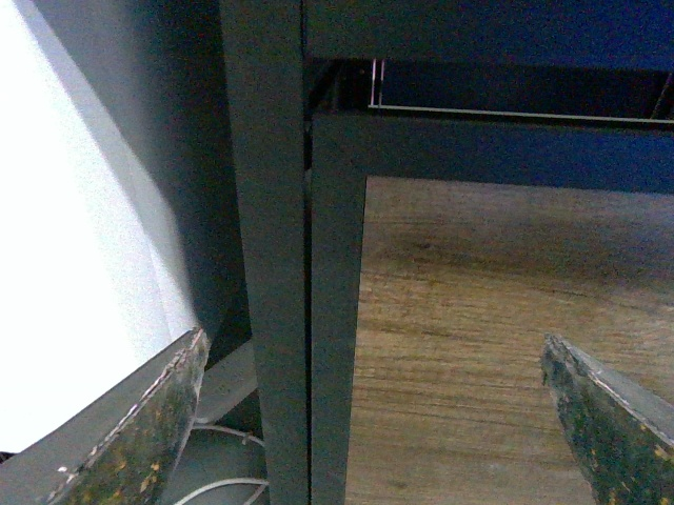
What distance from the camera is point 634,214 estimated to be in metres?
0.207

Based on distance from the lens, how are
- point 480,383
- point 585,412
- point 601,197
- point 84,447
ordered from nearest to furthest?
point 84,447 < point 585,412 < point 601,197 < point 480,383

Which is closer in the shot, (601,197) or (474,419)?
(601,197)

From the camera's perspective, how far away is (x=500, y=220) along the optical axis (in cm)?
21.5

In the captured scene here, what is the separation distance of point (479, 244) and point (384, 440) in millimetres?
186

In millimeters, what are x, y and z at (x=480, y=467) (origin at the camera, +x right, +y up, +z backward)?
(115, -168, -332)

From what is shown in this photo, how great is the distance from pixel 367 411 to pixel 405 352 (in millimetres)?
68

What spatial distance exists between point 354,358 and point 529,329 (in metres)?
0.109

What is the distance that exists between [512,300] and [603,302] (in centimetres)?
5.0

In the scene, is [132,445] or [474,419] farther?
[474,419]

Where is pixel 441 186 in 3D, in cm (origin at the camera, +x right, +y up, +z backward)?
(5.2, 3.5, -20.7)

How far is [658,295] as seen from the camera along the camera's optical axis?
0.757 feet

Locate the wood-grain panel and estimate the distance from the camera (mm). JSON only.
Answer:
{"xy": [474, 337], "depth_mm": 260}

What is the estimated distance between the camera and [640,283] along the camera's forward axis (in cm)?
22.8

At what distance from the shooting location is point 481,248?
225 millimetres

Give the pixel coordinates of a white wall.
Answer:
(63, 263)

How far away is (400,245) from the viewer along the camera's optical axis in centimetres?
22.9

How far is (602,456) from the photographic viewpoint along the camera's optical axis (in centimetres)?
8.0

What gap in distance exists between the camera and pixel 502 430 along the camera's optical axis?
0.306 m
